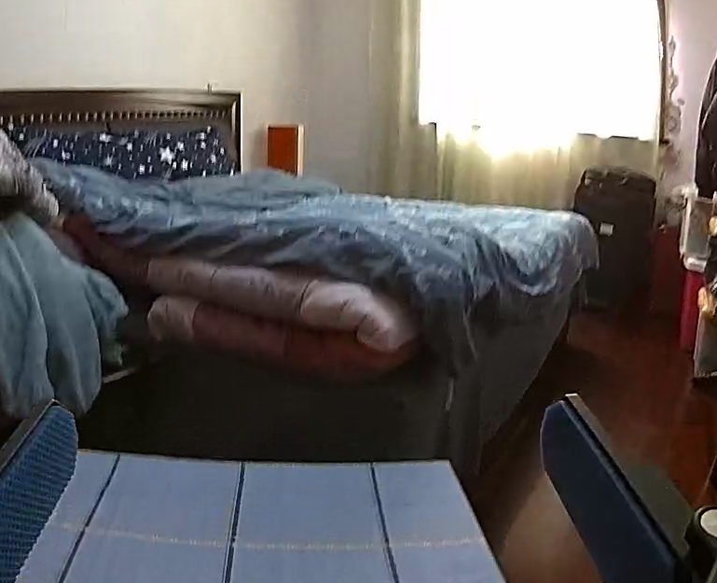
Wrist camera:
In camera coordinates, the spot at pixel <296, 83> has a depth of 3.76 m.
Checking the spot at pixel <557, 307> against the spot at pixel <280, 380>, the farther from the camera turns out to be the spot at pixel <557, 307>.
From the viewpoint of this photo, the spot at pixel <328, 161> is 3.86 m away.
